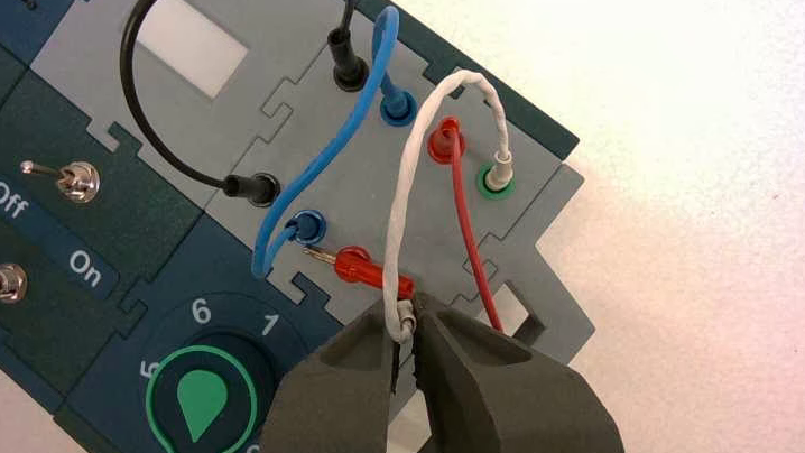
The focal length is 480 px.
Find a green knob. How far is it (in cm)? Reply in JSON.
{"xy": [200, 401], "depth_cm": 16.8}
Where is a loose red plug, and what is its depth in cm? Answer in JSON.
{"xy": [352, 265], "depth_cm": 17.4}
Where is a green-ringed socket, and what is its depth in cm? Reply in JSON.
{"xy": [496, 194], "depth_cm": 17.7}
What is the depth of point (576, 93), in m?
0.257
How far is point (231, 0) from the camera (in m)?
0.190
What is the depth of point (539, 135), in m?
0.177
